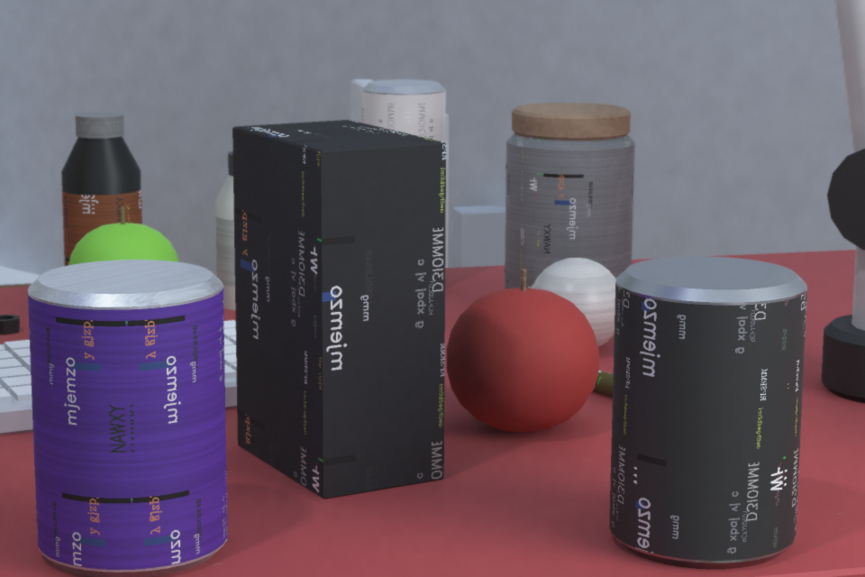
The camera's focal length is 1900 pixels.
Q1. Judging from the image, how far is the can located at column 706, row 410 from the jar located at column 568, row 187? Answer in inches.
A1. 16.3 inches

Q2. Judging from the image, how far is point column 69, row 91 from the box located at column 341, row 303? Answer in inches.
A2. 177.7 inches

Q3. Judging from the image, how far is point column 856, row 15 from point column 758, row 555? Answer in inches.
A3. 13.2 inches

